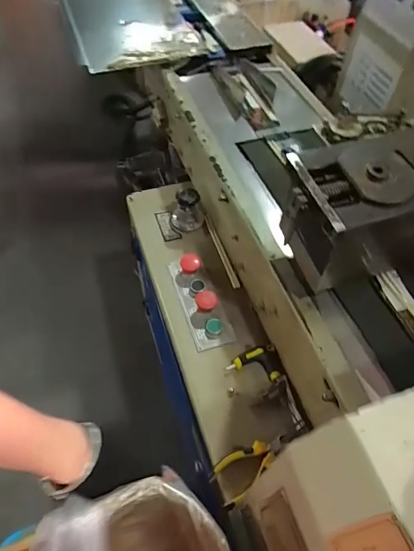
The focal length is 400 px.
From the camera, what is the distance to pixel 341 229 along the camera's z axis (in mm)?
415

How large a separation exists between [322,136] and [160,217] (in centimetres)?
41.5

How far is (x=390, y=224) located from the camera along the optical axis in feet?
1.46

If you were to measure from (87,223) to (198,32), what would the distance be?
115.1cm

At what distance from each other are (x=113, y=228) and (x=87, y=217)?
0.15 m

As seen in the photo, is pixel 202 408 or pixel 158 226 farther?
pixel 158 226

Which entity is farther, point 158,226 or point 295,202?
point 158,226

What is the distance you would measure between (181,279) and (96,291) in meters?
1.43

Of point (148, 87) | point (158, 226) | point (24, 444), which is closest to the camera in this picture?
point (24, 444)

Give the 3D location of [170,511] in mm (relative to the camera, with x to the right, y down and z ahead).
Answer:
(-52, 333, 561)

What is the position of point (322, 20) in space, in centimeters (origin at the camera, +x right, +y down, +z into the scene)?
(50.7, -112.7, 175.5)

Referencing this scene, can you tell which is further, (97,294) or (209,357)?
(97,294)

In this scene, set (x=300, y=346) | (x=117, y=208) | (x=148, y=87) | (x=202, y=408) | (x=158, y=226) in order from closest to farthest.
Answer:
(x=300, y=346)
(x=202, y=408)
(x=158, y=226)
(x=148, y=87)
(x=117, y=208)

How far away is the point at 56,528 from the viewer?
34.7 centimetres

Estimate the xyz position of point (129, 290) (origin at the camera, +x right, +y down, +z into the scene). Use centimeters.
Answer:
(-39.5, 7.6, 203.6)

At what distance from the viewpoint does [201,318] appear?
2.338 feet

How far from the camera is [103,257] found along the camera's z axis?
2.04 meters

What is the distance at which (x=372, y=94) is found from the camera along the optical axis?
945 mm

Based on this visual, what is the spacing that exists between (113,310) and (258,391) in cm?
153.0

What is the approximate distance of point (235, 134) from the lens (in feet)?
2.75

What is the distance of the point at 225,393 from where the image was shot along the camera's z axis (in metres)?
0.64

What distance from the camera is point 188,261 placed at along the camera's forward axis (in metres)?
0.77

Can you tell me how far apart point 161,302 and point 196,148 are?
371 millimetres
